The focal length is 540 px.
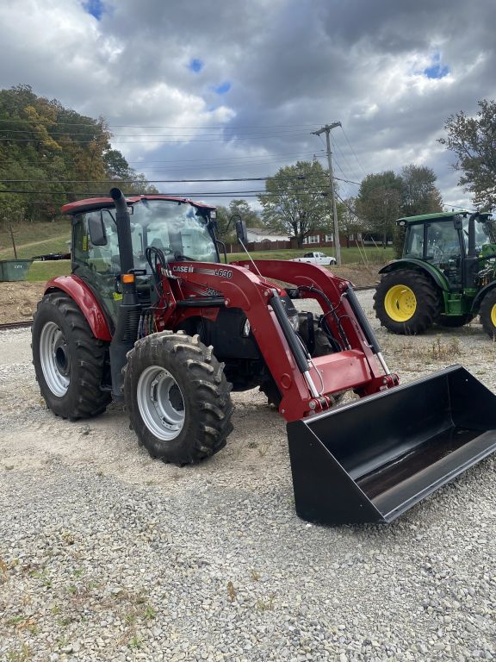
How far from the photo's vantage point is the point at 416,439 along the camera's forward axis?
14.2 ft

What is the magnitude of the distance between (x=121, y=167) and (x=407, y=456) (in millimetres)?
56139

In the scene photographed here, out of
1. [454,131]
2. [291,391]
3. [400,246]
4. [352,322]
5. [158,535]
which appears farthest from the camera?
[400,246]

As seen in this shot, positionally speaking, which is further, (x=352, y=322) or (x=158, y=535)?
(x=352, y=322)

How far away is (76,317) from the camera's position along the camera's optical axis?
5602mm

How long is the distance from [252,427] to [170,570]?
8.50 feet

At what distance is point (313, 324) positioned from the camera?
17.2 ft

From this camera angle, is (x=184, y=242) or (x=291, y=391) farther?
(x=184, y=242)

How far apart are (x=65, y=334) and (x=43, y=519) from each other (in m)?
2.40

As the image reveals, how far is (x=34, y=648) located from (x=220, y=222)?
4888 millimetres

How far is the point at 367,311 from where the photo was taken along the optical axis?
15.9m

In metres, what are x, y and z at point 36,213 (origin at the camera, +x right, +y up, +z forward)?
(-18.32, 10.18, 47.06)

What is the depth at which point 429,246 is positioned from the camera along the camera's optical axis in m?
11.1

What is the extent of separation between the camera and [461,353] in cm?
866

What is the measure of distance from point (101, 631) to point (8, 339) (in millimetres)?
10659

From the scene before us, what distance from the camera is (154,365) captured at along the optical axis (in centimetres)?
442

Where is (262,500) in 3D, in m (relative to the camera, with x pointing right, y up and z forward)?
(0.10, -1.15, 3.69)

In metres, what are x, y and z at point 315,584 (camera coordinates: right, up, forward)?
(0.34, -1.29, 2.76)

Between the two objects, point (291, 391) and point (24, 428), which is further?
point (24, 428)

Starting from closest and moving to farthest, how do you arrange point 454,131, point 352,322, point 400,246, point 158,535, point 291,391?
point 158,535
point 291,391
point 352,322
point 454,131
point 400,246

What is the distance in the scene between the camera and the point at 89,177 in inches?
1880

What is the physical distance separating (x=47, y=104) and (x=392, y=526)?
5549 cm

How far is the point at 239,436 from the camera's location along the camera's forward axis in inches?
204
